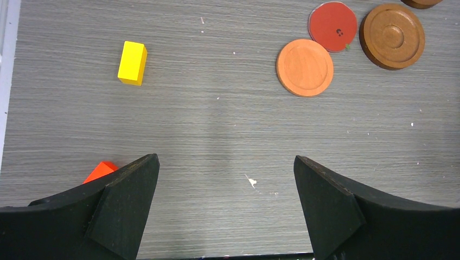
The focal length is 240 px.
Question: How far is the table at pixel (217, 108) from where the picture was taken? Roughly is fine. Don't use digits.
Answer: Three hundred thirty-four millimetres

Question: How long would the yellow block be if I held it up to a ruler? Roughly is fine. Don't use digits.
Answer: Fifty-five millimetres

